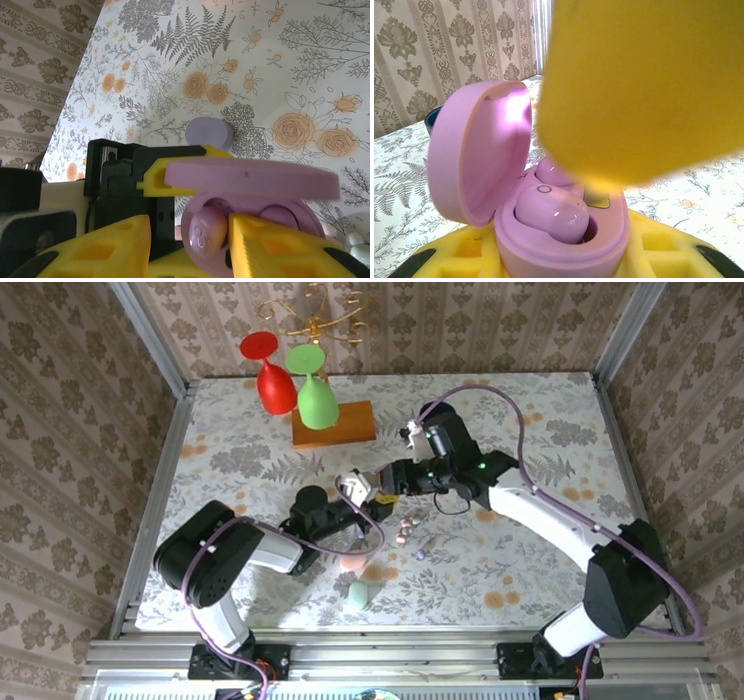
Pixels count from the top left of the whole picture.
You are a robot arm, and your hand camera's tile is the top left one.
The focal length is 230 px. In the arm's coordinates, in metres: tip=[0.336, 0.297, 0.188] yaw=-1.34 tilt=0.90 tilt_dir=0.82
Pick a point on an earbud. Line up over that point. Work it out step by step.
Earbud: pixel (202, 234)
Spot straight below the gripper: (193, 224)
Gap right in the picture ~ 0.004 m
Gap up in the picture ~ -0.004 m
Picture right, in the arm's axes = (cos(yaw), sin(yaw)) = (cos(-1.34), sin(-1.34)) = (0.229, -0.973)
Picture up, in the arm's axes = (-sin(yaw), cos(yaw)) = (0.973, 0.229)
Move = gap right * picture right + gap up * picture up = 0.004 * (0.229, -0.973) + (-0.004) * (0.973, 0.229) = (-0.003, -0.005) m
New position = tip + move = (0.336, 0.297) + (-0.003, -0.005) = (0.333, 0.292) m
Length of the move = sqrt((-0.003)**2 + (-0.005)**2) = 0.006 m
Lined up before the move (within 0.02 m)? 0.006 < 0.02, so yes
